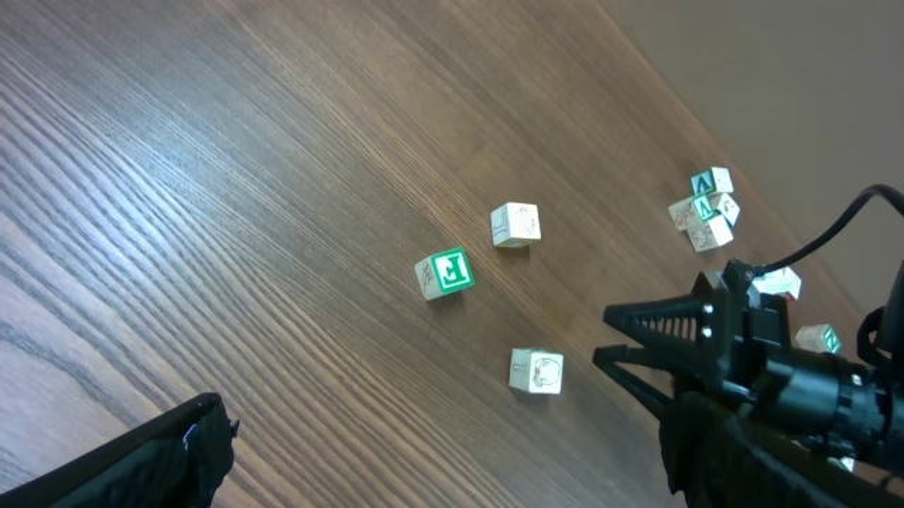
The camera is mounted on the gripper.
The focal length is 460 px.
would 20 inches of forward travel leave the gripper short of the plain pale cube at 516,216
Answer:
no
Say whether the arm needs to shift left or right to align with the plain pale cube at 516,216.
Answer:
Right!
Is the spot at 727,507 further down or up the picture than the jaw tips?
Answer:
Down
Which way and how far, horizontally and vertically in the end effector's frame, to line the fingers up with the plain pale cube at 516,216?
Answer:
2.0 inches to the right and 2.5 inches down
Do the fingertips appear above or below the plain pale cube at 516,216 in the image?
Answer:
Below
